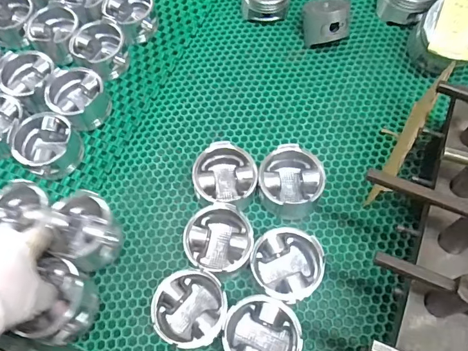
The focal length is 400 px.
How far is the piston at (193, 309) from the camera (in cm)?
43.8
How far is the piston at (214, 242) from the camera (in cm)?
46.8
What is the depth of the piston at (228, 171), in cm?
50.5
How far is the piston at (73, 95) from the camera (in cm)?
56.7
